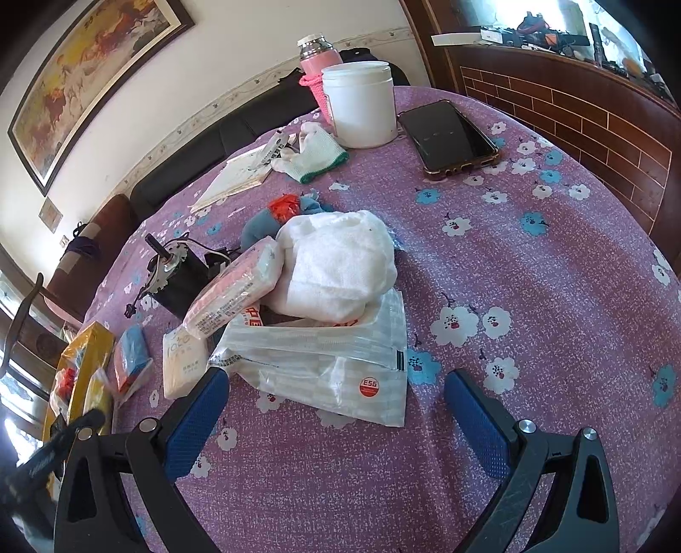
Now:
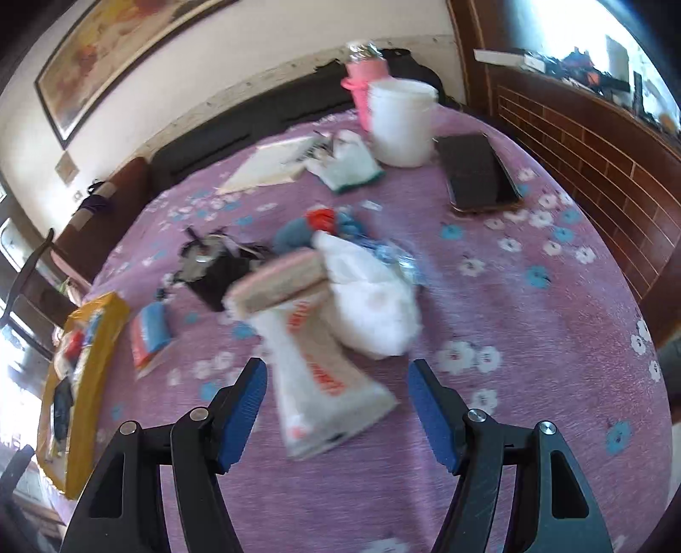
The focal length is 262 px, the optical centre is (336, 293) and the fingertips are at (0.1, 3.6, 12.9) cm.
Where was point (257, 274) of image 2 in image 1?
[222, 273]
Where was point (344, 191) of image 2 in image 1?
[311, 180]
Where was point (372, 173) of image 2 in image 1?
[337, 157]
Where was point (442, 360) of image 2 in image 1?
[441, 332]
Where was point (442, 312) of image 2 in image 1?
[431, 278]
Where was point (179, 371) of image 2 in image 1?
[158, 391]
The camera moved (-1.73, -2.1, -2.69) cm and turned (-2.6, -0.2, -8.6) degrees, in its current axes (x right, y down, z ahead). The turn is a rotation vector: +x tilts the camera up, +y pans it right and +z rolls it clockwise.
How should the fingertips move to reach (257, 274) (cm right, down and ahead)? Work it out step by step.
Match in image 1: (222, 273)
Lens distortion: too large to triangulate
Depth by eye ≈ 20.2 cm
Right of the camera ≈ -6.3 cm
Down from the camera ≈ -1.6 cm
From the fingertips = (right, down, depth) - fingertips = (-6.3, -1.6, 20.2) - (0.1, 3.6, 12.9) = (-6.4, -5.2, 7.3) cm
Would the fingertips close on that exact spot? no
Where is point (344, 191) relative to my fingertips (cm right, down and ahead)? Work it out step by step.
Match in image 1: (311, 180)
Lens distortion: too large to triangulate
Depth by eye ≈ 29.4 cm
Right of the camera ≈ 1.0 cm
Down from the camera ≈ -12.1 cm
From the fingertips = (right, down, depth) - fingertips = (1.0, -12.1, 29.4) - (0.1, 3.6, 12.9) = (0.9, -15.7, 16.5) cm
Would the fingertips close on that exact spot? no
